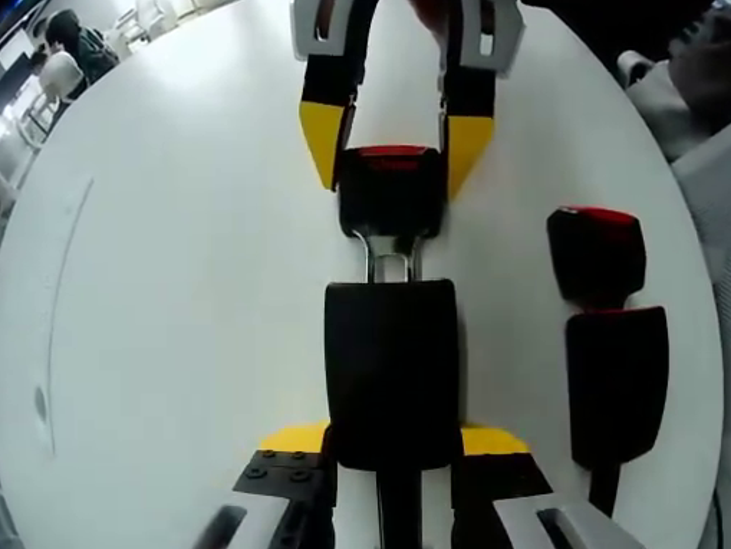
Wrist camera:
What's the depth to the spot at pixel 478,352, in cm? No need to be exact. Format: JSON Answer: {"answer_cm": 12}
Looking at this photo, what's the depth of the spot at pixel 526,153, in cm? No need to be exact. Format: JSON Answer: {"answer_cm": 15}
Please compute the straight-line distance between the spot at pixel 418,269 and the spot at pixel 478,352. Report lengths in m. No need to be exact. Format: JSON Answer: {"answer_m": 0.05}
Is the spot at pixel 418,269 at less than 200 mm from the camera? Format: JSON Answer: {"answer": true}
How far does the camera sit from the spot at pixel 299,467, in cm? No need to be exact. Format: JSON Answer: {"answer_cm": 7}
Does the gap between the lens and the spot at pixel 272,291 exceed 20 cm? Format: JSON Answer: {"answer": false}
